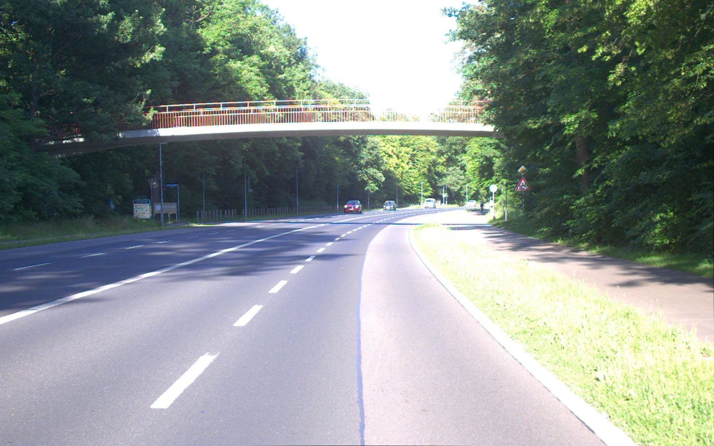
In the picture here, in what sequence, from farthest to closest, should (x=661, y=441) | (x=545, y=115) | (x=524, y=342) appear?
(x=545, y=115) > (x=524, y=342) > (x=661, y=441)

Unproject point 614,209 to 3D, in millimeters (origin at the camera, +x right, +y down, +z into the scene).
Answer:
(7847, -263, 38525)

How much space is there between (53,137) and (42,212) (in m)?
8.20

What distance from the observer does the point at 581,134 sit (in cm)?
3716

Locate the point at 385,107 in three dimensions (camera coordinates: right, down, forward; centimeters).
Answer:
(183, -654, 7555)

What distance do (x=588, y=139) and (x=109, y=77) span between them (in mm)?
40636

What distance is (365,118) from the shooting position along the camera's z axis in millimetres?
71607

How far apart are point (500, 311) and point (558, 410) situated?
7.95 metres

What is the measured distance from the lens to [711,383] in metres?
9.79

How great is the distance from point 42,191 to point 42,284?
4204 centimetres

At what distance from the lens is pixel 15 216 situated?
182ft

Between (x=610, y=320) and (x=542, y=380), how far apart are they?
404 cm

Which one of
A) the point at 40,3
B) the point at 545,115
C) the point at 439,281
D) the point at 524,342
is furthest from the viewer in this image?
the point at 40,3

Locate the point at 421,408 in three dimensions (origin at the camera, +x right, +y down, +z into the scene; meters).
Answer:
(0.48, 1.36, 9.19)

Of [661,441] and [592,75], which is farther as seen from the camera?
[592,75]

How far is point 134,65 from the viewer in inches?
2751

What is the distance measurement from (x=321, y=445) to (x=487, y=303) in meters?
11.3

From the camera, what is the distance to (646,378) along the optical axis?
35.1 feet

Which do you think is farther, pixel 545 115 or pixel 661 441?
pixel 545 115

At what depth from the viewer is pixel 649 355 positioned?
11792 mm

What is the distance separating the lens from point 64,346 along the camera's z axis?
12.7 metres

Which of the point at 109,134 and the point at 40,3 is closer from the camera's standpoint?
the point at 40,3

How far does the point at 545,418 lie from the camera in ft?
29.5
